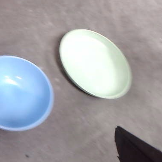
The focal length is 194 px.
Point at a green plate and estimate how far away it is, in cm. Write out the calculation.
Pixel: (95, 63)
Edge pixels: (61, 39), (128, 89)
Span in pixels = √((128 − 61)² + (89 − 39)²) = 84 px
Physical span ≈ 21.0 cm
Distance from the camera = focal length × physical span / span in pixels = 194 × 21.0 / 84 = 48.5 cm
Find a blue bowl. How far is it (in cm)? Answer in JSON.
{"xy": [10, 92], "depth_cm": 37.2}
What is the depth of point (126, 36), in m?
0.64
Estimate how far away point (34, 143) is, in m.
0.36
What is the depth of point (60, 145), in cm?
37.3
